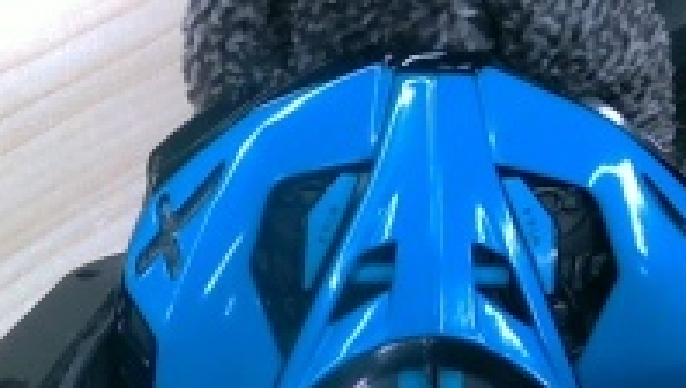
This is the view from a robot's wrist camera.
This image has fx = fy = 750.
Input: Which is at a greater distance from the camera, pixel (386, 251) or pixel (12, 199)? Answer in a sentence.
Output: Pixel (12, 199) is farther.
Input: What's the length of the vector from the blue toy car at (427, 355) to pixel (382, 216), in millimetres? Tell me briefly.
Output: Looks like 14 millimetres.
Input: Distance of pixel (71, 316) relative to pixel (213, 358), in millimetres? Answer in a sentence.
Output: It's about 19 millimetres.
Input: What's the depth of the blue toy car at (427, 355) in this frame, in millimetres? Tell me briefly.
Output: Maybe 69 millimetres.
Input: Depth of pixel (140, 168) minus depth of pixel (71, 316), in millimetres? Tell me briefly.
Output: by 140 millimetres
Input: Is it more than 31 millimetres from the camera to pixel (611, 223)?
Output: yes
